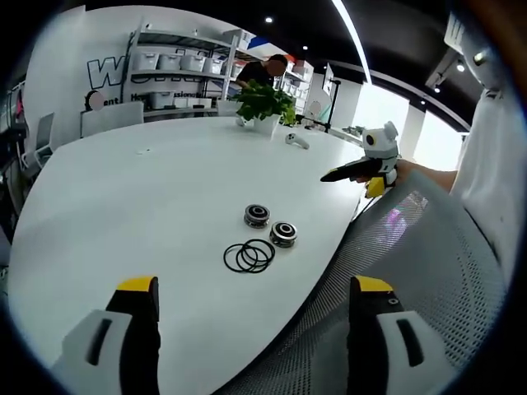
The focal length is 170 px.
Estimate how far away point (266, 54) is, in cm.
305.0
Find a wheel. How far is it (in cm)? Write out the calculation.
Position in the image: (256, 215)
Edge pixels: (244, 216), (269, 216)
Span in pixels = 269 - 244 = 25 px
Real span ≈ 4.0 cm
Depth = focal length × real span / span in pixels = 170 × 4.0 / 25 = 27.2 cm
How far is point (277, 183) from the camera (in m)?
0.428
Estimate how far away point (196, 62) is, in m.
1.597
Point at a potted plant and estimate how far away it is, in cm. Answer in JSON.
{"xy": [261, 103], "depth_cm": 80.4}
